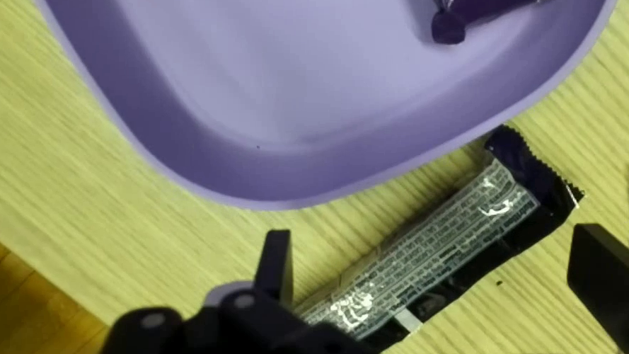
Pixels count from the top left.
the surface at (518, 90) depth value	17.5 cm
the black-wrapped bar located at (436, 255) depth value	19.5 cm
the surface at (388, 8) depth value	19.3 cm
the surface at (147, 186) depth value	21.8 cm
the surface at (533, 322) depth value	22.2 cm
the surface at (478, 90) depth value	19.1 cm
